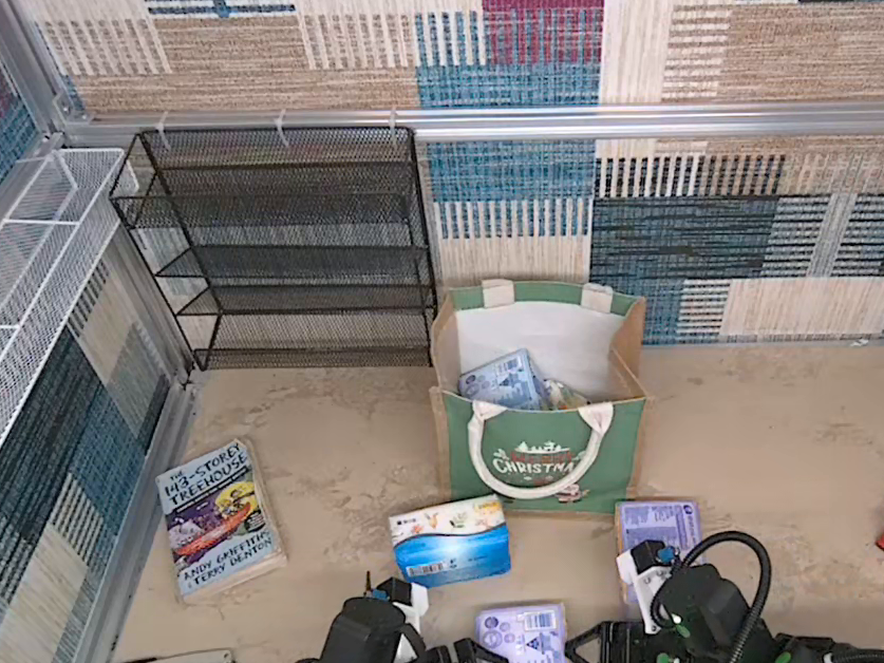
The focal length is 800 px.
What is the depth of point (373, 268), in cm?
115.7
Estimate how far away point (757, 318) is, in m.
1.239
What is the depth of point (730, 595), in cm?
67.8
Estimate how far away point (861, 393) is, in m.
1.180
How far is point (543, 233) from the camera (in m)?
1.117
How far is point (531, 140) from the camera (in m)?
1.007
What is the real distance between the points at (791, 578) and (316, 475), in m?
0.631
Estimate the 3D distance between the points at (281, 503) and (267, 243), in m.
0.363
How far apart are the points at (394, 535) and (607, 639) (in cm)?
28.8
